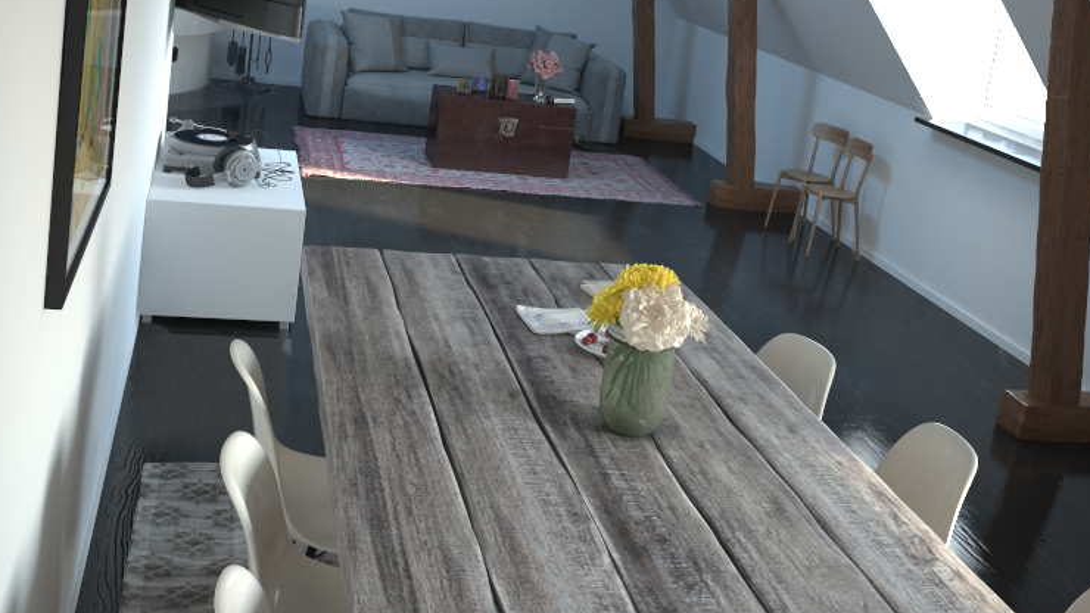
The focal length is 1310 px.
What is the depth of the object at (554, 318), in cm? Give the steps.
Edge pixels: (518, 314), (590, 319)
Real size: about 18.8 cm
Size in pixels = sqrt((590 - 518)^2 + (319 - 314)^2) = 72 px
Distance = focal length * real size / size in pixels = 1310 * 18.8 / 72 = 342.1 cm
